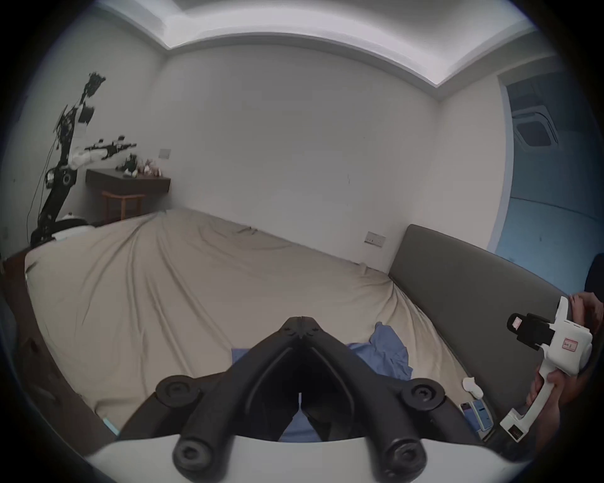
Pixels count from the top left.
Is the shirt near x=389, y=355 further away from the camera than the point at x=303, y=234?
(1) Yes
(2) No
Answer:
(2) No
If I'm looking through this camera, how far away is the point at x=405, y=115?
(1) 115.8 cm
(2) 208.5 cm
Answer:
(1) 115.8 cm
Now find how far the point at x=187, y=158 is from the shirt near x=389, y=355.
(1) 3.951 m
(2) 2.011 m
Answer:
(2) 2.011 m
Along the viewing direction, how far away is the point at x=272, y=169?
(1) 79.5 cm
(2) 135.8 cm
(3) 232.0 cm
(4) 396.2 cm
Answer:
(2) 135.8 cm
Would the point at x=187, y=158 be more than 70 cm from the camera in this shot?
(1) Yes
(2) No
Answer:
(1) Yes
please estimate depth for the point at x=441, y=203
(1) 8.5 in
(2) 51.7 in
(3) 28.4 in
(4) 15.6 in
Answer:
(2) 51.7 in
